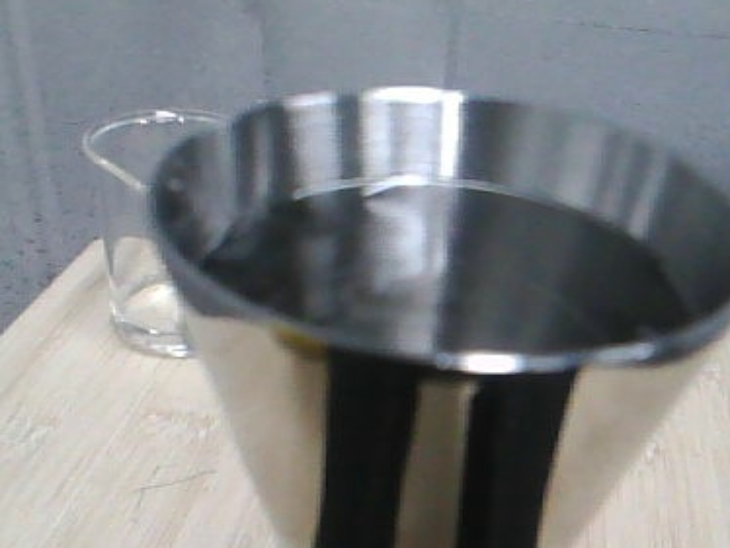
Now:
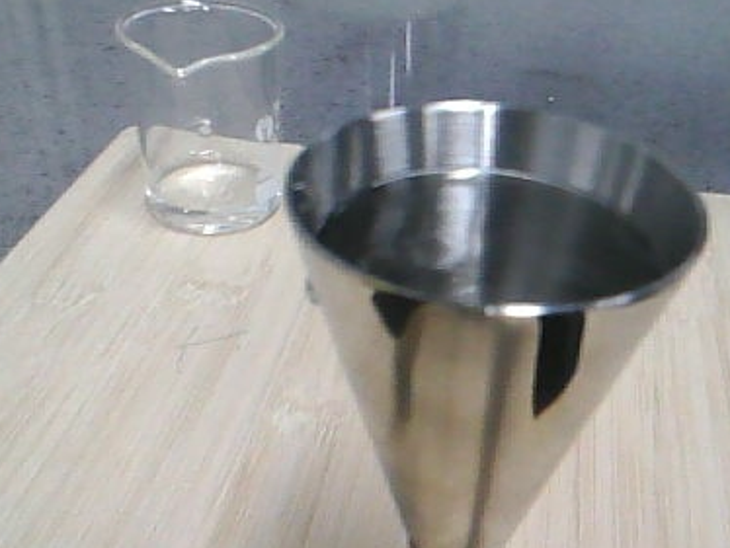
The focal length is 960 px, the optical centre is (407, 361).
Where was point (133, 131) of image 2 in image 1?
[101, 243]
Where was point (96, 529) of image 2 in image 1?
out of view
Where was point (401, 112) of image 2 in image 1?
moved
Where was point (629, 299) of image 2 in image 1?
moved
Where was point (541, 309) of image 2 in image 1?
moved
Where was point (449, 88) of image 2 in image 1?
hidden
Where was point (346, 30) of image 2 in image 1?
hidden
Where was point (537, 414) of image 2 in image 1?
moved
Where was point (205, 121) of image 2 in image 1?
hidden
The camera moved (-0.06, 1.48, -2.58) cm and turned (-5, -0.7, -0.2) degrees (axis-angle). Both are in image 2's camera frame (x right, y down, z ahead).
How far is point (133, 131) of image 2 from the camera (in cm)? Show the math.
Same point in image 1: (101, 243)
Lens distortion: small
With the camera's turn undone = (101, 243) rotated by (5, 0.7, 0.2) degrees = (110, 156)
Shift in y = 156 - 131 = 25 px
Pixels from centre = 156 - 361 = -205 px
Depth = (focal length · move down - pixels from centre · move ahead) / shift = (960 · 1.48 - (-205) · (-2.58)) / 25 = (1420.8 - 528.9) / 25 = 891.9 / 25 = 35.7 cm
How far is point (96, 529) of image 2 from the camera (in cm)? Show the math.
Same point in image 1: out of view, so can't triangulate
Depth ≈ 21.5 cm
